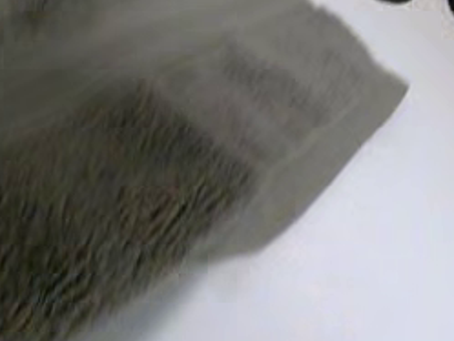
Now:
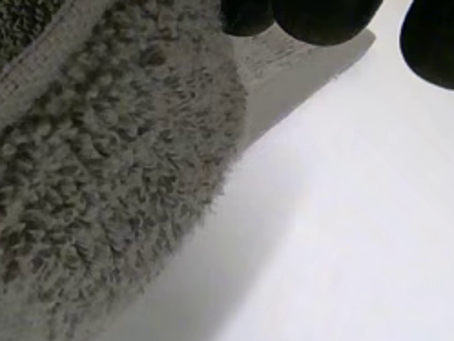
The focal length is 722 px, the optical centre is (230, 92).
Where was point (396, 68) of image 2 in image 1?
[426, 112]
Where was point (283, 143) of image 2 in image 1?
[331, 216]
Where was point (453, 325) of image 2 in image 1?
out of view
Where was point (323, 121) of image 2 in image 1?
[367, 183]
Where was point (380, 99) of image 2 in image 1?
[417, 149]
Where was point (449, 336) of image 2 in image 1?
out of view
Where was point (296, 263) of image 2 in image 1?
out of view
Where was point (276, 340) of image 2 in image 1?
out of view
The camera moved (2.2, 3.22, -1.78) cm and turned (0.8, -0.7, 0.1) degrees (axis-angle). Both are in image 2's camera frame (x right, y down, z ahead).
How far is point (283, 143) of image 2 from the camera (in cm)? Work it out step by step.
Match in image 1: (331, 216)
Lens distortion: small
Without the rotation = (331, 216) rotated by (-0.8, 0.7, -0.1) degrees = (341, 226)
Parallax in y = 226 - 143 = 83 px
Pixels from centre = 226 - 92 = 134 px
Depth = (focal length × move down - pixels from centre × move ahead) / parallax = (722 × 3.22 - 134 × (-1.78)) / 83 = (2324.84 - (-238.52)) / 83 = 2563.36 / 83 = 30.9 cm
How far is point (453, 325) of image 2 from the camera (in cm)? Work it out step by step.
Match in image 1: out of view, so can't triangulate
Estimated depth ≈ 28.9 cm
